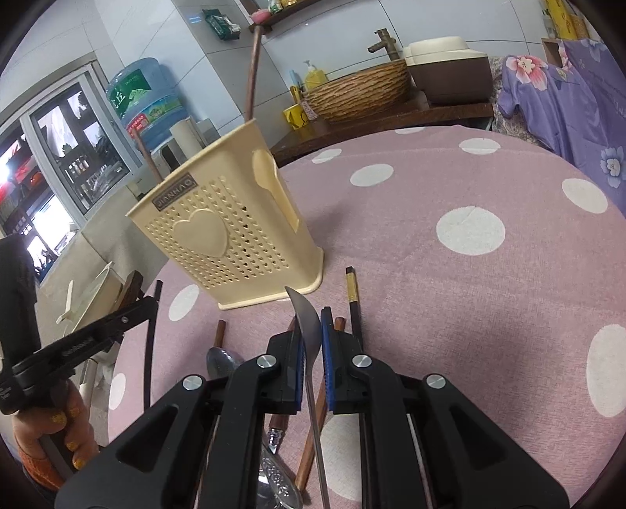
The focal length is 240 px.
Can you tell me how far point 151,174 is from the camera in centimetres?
72.5

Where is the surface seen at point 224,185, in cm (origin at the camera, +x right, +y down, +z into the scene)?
(-6.1, -4.7, 15.4)

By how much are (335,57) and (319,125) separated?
1.269 ft

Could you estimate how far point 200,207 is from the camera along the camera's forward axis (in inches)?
6.60

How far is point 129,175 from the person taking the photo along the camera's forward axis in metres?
0.824

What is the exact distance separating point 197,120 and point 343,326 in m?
1.033

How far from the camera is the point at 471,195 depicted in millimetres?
217

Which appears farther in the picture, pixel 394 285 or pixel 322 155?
pixel 322 155

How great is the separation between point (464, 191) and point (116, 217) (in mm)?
1141

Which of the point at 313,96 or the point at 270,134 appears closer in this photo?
the point at 313,96

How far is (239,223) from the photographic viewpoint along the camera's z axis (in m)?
0.177

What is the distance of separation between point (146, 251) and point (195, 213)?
0.961m

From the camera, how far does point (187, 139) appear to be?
65.3 centimetres

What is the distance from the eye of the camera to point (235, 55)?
70.0 centimetres

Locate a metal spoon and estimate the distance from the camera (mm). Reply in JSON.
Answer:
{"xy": [220, 358], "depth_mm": 191}

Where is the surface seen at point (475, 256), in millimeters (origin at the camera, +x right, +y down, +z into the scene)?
(135, 3, 168)

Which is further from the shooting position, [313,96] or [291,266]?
[313,96]

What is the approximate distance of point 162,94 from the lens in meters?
0.627
